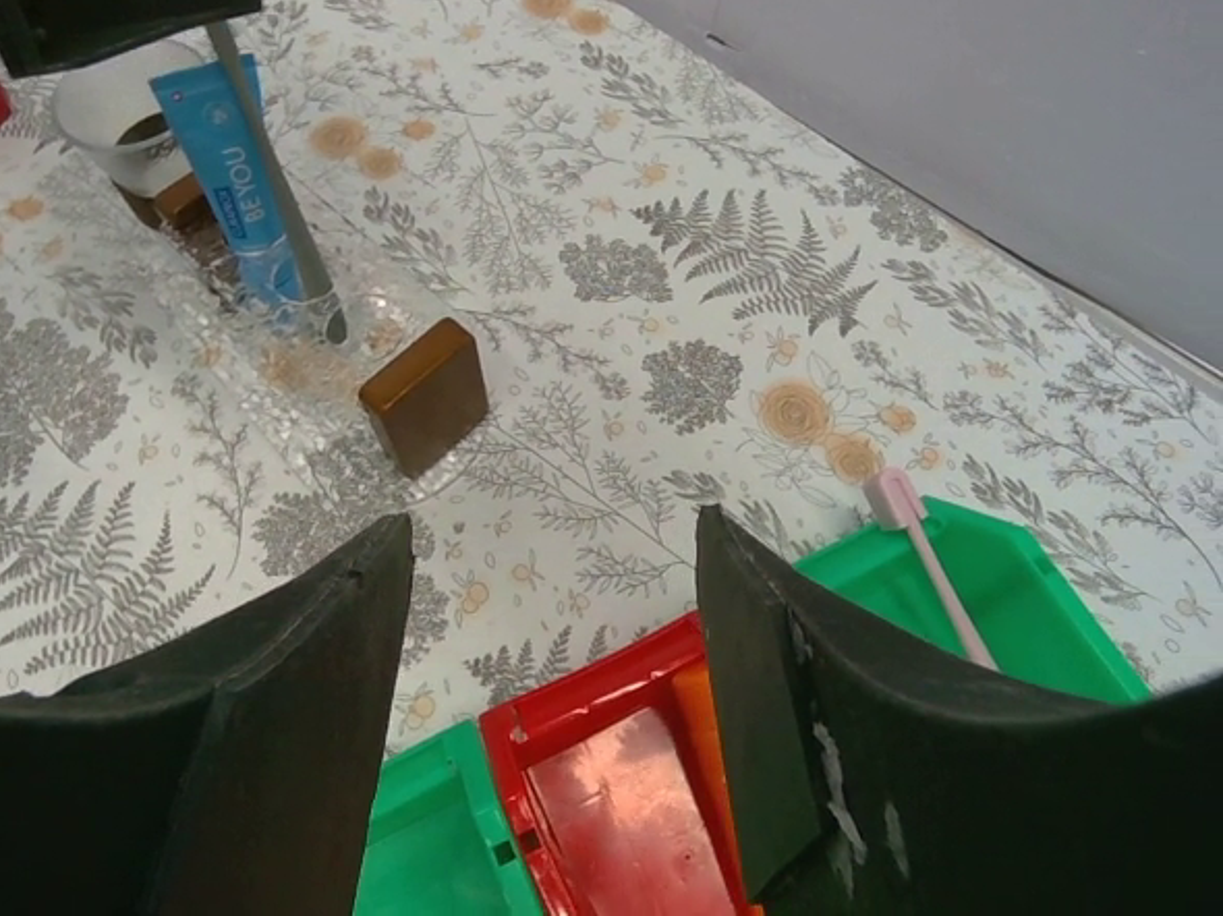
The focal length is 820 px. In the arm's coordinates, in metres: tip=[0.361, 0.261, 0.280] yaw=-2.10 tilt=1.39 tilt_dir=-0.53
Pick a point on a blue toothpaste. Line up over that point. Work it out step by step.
Blue toothpaste: at (208, 119)
Where the gripper would land: (565, 735)
Error right in the image ≈ -0.160 m
Error up in the image ≈ 0.244 m
Image right, in the arm's axes = (cos(yaw), sin(yaw)) = (cos(-2.10), sin(-2.10)) = (-0.505, -0.863)
Image up, in the arm's axes = (-sin(yaw), cos(yaw)) = (0.863, -0.505)
Move = error right · image right + error up · image up = -0.160 · (-0.505, -0.863) + 0.244 · (0.863, -0.505) = (0.291, 0.015) m
Goal = tip + move = (0.361, 0.261) + (0.291, 0.015) = (0.652, 0.276) m
Length of the move = √(0.291² + 0.015²) = 0.291 m
Lined up before moving (within 0.02 m)? 0.291 ≥ 0.02, so no
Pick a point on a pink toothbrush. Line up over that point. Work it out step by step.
Pink toothbrush: at (898, 506)
Where the gripper would land: (565, 735)
Error right in the image ≈ 0.152 m
Error up in the image ≈ 0.095 m
Image right, in the arm's axes = (cos(yaw), sin(yaw)) = (cos(-2.10), sin(-2.10)) = (-0.505, -0.863)
Image up, in the arm's axes = (-sin(yaw), cos(yaw)) = (0.863, -0.505)
Move = error right · image right + error up · image up = 0.152 · (-0.505, -0.863) + 0.095 · (0.863, -0.505) = (0.005, -0.179) m
Goal = tip + move = (0.361, 0.261) + (0.005, -0.179) = (0.366, 0.082) m
Length of the move = √(0.005² + (-0.179)²) = 0.179 m
Lined up before moving (within 0.02 m)? 0.179 ≥ 0.02, so no
